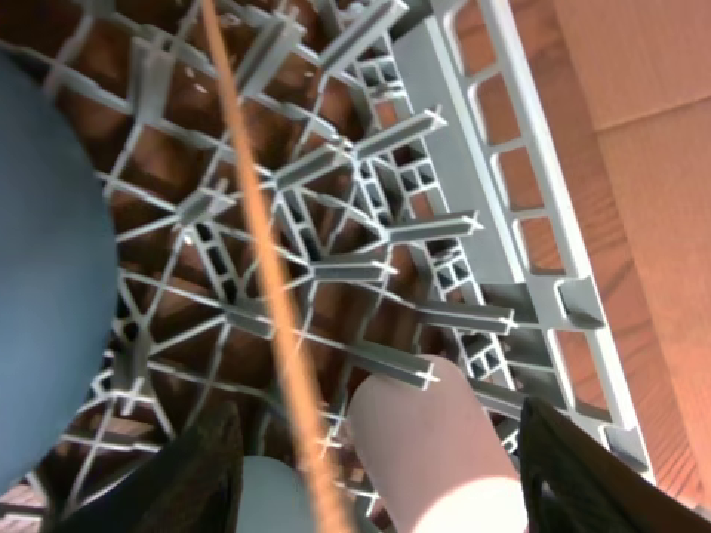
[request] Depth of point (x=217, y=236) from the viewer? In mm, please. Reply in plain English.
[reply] Along the camera's viewing axis, point (x=217, y=236) is 250 millimetres out.
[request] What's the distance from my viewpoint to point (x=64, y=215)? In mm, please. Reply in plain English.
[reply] In camera coordinates, point (x=64, y=215) has a depth of 153 millimetres.
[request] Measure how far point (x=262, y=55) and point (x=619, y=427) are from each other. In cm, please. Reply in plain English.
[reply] distance from point (x=262, y=55) to point (x=619, y=427) is roughly 27.3 centimetres
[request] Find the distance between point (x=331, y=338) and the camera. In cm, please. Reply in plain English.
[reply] Point (x=331, y=338) has a depth from the camera of 28.3 centimetres.
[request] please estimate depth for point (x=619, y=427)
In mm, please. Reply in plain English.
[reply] The camera sees point (x=619, y=427) at a depth of 266 millimetres.
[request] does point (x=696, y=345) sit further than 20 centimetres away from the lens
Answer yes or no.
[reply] Yes.
